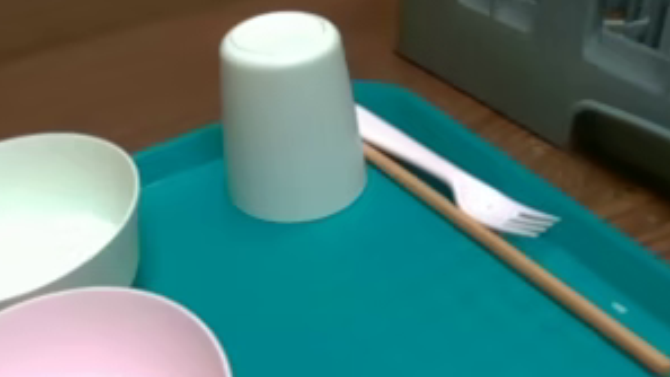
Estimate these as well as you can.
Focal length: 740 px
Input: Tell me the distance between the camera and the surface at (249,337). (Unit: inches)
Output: 12.2
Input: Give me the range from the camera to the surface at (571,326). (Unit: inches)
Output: 11.9
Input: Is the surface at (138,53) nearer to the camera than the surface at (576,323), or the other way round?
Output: surface at (576,323)
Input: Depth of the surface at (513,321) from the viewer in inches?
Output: 12.1
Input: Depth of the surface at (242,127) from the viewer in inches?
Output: 13.6
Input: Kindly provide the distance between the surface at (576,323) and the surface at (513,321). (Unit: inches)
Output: 1.0
